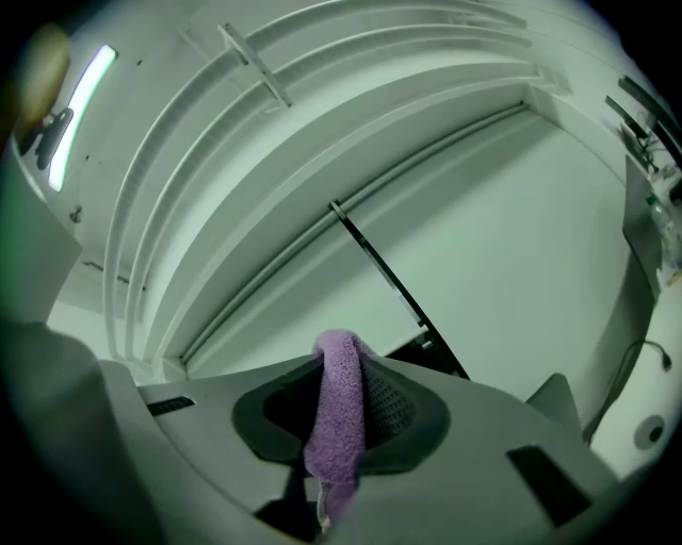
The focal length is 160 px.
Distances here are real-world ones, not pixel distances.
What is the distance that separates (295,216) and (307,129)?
0.41 m

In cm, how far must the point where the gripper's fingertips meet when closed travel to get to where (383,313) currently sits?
45.4

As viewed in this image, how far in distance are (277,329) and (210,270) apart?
46.4 cm

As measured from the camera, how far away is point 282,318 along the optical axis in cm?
69.2

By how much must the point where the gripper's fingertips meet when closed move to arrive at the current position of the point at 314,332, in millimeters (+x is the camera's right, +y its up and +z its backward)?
(-102, -176, -502)

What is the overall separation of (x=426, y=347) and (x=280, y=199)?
29.62 inches

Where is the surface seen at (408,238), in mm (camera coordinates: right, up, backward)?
(246, 132, -572)

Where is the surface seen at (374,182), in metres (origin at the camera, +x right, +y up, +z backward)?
(0.147, 0.424, -0.680)

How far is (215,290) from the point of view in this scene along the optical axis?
2.447 feet

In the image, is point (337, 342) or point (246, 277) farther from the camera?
point (246, 277)

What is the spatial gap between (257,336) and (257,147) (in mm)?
943

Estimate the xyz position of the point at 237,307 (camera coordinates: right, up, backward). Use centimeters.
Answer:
(-63.0, -19.6, -85.6)

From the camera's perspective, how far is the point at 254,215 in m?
0.65

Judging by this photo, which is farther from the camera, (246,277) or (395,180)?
(246,277)

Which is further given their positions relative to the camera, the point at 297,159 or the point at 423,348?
the point at 297,159

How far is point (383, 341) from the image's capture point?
1.639 feet

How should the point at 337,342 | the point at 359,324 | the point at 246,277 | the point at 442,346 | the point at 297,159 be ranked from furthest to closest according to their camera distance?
the point at 246,277 → the point at 297,159 → the point at 359,324 → the point at 442,346 → the point at 337,342

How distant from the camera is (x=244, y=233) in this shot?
63.7cm

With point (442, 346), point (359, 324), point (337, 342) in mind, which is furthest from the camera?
point (359, 324)

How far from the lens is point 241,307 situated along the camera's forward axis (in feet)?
2.76

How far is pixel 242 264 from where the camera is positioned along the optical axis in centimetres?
72.7

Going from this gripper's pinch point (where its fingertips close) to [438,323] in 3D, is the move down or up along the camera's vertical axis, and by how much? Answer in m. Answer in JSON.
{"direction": "down", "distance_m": 0.099}

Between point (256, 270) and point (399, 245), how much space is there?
0.71 metres

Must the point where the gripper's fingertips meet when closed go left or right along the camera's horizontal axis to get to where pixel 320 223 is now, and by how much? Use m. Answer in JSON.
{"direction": "left", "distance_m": 0.097}

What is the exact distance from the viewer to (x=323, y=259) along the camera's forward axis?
2.300 ft

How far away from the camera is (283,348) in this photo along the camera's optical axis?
644mm

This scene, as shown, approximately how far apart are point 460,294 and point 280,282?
2.458 feet
